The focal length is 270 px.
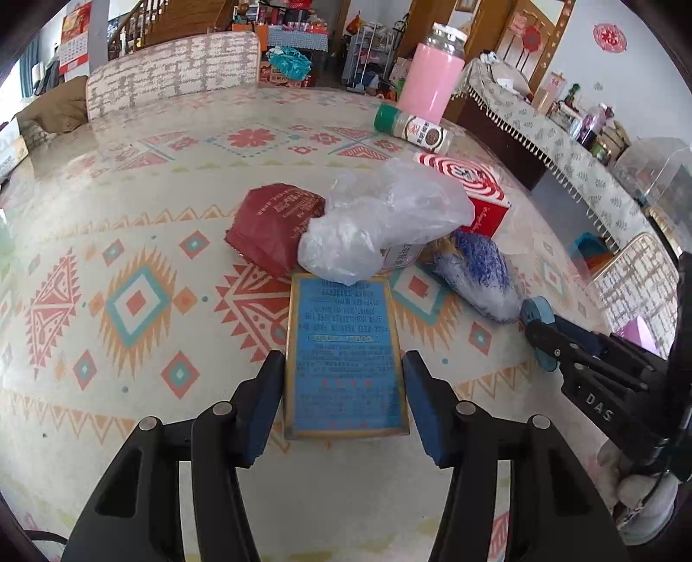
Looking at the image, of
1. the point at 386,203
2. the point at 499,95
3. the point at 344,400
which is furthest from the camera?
the point at 499,95

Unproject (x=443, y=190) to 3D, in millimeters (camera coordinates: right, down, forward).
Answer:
(58, -57, 142)

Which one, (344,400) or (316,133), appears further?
(316,133)

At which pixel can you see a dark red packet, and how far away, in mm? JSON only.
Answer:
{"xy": [273, 225], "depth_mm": 140}

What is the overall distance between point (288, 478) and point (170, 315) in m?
0.109

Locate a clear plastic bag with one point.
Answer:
(381,225)

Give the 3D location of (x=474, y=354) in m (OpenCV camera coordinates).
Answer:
(0.086, 0.044, 0.157)

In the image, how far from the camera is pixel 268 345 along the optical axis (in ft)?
0.444

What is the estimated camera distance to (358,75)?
2.736 m

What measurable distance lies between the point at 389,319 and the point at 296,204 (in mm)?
84

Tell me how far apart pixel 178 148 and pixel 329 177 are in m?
0.179

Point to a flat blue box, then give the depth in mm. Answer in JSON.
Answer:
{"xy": [346, 346], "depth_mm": 120}

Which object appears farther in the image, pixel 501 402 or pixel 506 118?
pixel 506 118

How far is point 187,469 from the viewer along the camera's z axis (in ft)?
0.290

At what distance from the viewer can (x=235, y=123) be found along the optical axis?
0.890 ft

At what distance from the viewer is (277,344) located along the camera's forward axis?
0.447 feet

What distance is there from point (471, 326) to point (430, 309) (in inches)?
1.31

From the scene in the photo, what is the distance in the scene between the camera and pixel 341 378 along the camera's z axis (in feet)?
0.366

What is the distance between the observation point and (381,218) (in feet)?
0.423

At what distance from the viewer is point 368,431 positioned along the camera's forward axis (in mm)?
101
